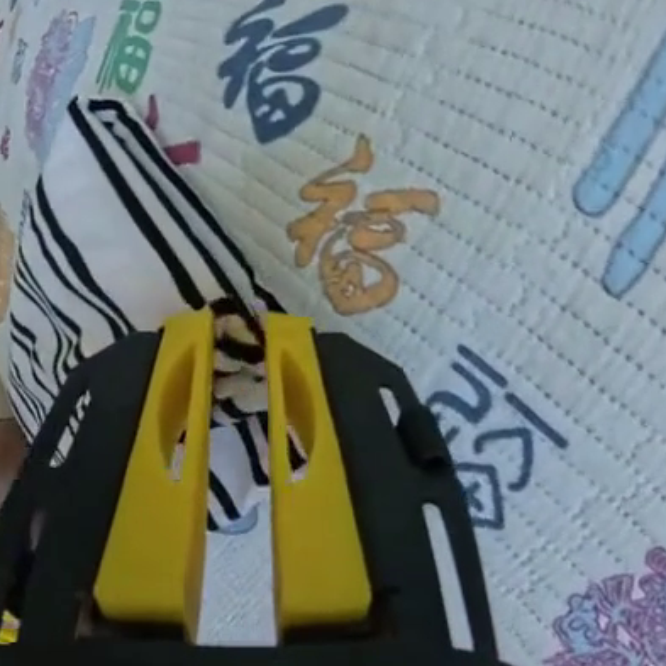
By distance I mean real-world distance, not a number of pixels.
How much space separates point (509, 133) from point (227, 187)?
0.388ft

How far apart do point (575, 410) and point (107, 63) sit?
32.0 centimetres

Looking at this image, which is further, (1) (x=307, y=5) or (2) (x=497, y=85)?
(1) (x=307, y=5)

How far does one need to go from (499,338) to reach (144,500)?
10.4 centimetres

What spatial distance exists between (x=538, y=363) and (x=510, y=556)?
2.33 inches

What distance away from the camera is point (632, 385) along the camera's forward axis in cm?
11.2

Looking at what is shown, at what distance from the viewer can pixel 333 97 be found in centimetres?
15.8

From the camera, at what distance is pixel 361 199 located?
15.6 cm

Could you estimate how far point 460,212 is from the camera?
137 millimetres

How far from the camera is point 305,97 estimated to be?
16.5cm

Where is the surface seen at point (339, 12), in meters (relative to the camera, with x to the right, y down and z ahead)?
(0.007, -0.116, 0.152)

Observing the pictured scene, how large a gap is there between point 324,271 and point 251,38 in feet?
0.353

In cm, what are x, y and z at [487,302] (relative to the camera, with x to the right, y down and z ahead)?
(4.4, -0.9, 13.5)

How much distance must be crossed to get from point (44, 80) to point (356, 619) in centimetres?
45.7

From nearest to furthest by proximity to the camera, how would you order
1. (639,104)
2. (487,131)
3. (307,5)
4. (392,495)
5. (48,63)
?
(392,495) → (639,104) → (487,131) → (307,5) → (48,63)

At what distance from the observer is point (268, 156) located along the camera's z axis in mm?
179

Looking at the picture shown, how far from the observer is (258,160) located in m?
0.183

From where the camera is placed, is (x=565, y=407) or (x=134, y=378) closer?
(x=134, y=378)

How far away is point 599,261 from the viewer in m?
0.115

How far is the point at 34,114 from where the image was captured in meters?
0.351

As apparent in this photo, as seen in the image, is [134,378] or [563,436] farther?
[563,436]

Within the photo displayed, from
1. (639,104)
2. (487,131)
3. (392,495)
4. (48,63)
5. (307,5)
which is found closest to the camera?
(392,495)

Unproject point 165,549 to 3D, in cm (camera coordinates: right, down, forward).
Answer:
(-2.4, 3.2, 6.3)
